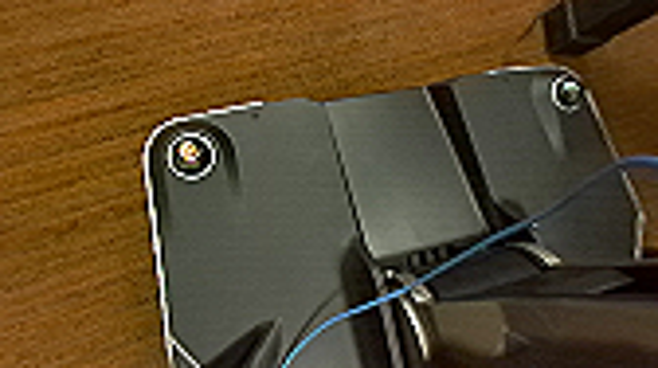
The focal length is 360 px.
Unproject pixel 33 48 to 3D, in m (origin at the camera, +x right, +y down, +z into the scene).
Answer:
(-0.553, -0.254, 0.665)

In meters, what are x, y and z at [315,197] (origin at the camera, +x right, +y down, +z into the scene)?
(-0.016, 0.016, 0.430)

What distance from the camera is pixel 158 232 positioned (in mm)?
392

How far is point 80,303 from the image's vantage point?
24.60 inches

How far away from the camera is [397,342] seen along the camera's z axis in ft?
1.151

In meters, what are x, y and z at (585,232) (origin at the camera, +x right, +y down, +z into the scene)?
(0.376, 0.072, 0.521)

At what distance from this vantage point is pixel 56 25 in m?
0.683

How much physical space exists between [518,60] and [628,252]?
0.554m

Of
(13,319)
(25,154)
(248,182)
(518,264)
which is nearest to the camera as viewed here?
(518,264)

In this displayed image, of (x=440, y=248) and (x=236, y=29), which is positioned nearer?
(x=440, y=248)

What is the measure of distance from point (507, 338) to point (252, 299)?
0.254 metres

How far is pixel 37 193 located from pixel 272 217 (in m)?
0.506

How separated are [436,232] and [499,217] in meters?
0.089

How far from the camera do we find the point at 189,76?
2.321ft

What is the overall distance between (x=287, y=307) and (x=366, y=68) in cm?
60.2

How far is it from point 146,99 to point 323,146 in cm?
44.0

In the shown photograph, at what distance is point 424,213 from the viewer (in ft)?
1.588

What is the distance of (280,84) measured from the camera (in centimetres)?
76.2

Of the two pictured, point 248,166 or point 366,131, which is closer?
point 248,166

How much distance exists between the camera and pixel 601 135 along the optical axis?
1.794 ft

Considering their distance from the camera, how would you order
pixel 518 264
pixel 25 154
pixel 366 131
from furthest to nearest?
pixel 25 154 > pixel 366 131 > pixel 518 264

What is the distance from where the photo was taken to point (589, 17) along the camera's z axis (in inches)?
32.57

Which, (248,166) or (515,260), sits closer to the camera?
(515,260)
